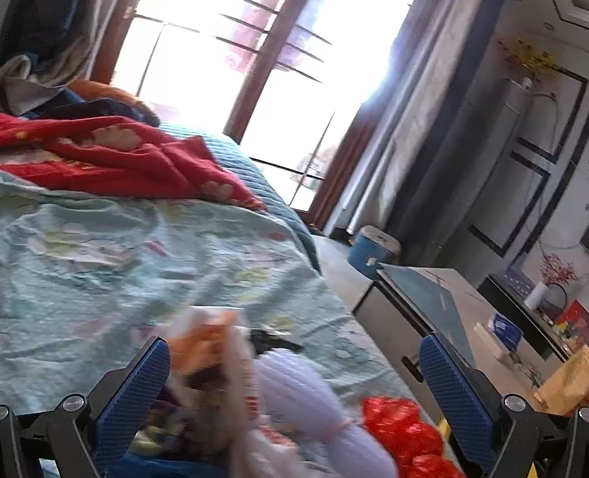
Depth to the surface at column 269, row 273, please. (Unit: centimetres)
40.6 cm
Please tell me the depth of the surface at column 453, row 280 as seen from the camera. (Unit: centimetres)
126.1 cm
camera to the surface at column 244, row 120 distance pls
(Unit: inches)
62.9 in
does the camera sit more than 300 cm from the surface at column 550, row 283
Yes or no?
no
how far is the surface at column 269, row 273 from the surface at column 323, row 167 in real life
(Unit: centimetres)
180.0 cm
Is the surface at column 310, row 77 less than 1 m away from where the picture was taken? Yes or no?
no
